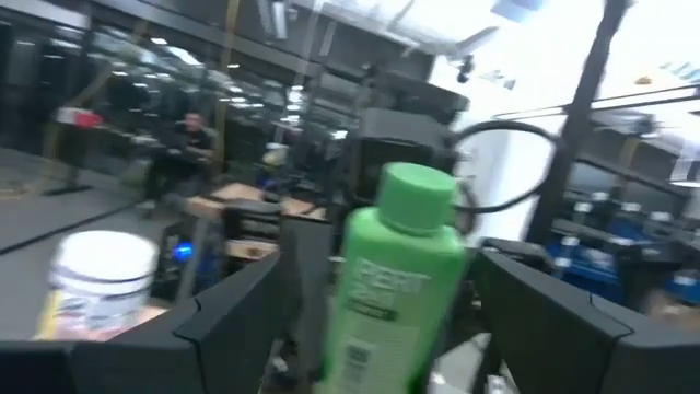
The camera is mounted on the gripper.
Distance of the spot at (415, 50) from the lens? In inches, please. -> 189.6
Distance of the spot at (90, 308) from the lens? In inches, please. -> 17.1
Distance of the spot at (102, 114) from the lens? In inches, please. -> 163.1
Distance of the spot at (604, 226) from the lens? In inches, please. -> 186.9
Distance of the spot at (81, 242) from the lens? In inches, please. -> 17.9
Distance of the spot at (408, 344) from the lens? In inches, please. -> 4.5
